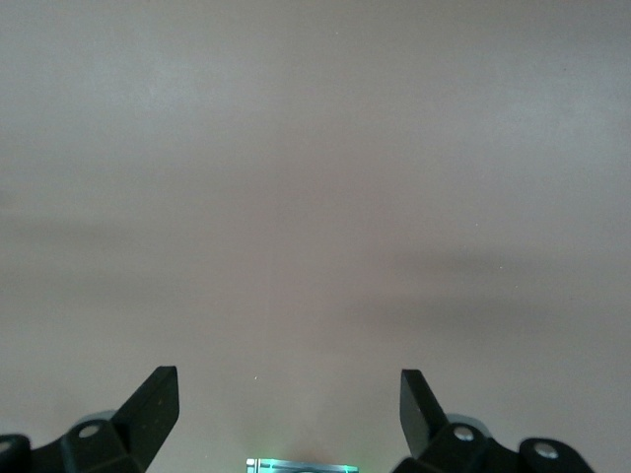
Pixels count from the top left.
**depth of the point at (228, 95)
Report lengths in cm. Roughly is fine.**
I'd say 53 cm.

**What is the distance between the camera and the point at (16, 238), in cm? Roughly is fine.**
It's 57 cm away.

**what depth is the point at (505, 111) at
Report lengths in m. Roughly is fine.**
I'd say 0.53 m.

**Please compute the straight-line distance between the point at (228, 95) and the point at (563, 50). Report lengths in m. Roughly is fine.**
About 0.46 m, straight-line.

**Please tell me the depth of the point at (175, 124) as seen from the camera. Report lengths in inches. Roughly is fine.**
It's roughly 21 in from the lens.

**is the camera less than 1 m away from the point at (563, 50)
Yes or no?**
yes

